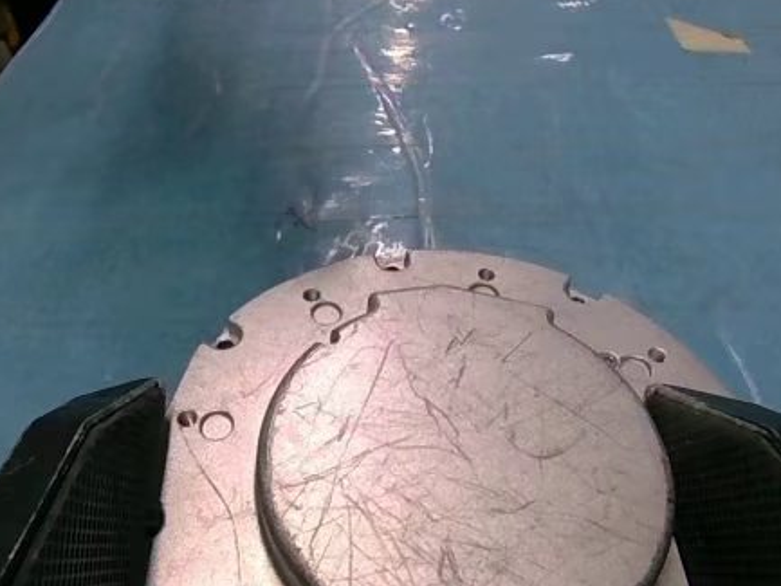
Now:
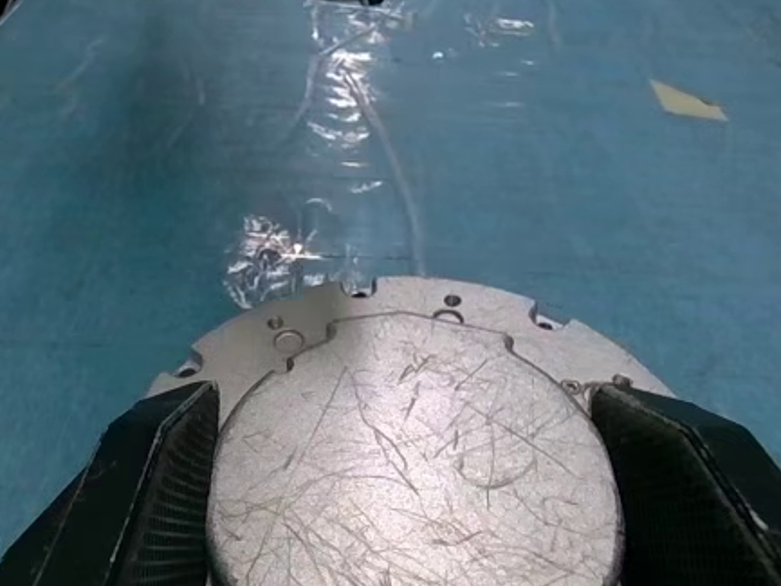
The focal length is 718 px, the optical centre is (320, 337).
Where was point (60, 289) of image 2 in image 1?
[95, 274]
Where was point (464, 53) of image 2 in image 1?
[475, 13]
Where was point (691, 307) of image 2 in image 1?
[698, 242]
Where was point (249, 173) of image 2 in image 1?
[265, 153]
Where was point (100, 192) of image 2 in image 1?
[128, 183]
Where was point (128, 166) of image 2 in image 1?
[154, 157]
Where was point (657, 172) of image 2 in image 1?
[670, 112]
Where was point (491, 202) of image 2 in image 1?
[499, 158]
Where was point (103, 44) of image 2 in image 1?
[129, 45]
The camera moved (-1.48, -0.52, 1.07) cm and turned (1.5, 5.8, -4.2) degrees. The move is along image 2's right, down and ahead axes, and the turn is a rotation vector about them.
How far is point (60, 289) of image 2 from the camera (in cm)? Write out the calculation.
Match in image 1: (95, 274)
Lens distortion: small
Corrected for the turn = (95, 274) rotated by (-1.5, -5.8, 4.2) degrees = (18, 271)
Disparity in x = 18 − 60 = -42 px
Pixels from centre = 18 − 320 = -302 px
Depth = (focal length × move right − pixels from centre × move ahead) ÷ disparity = (718 × (-1.48) − (-302) × 1.07) ÷ (-42) = (-1062.64 − (-323.14)) ÷ (-42) = -739.5 ÷ (-42) = 17.6 cm
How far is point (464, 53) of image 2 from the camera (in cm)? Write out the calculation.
Match in image 1: (475, 13)
Lens distortion: small
Corrected for the turn = (475, 13) rotated by (-1.5, -5.8, 4.2) degrees = (421, 50)
Disparity in x = 421 − 464 = -43 px
Pixels from centre = 421 − 320 = 101 px
Depth = (focal length × move right − pixels from centre × move ahead) ÷ disparity = (718 × (-1.48) − 101 × 1.07) ÷ (-43) = (-1062.64 − 108.07) ÷ (-43) = -1170.71 ÷ (-43) = 27.2 cm
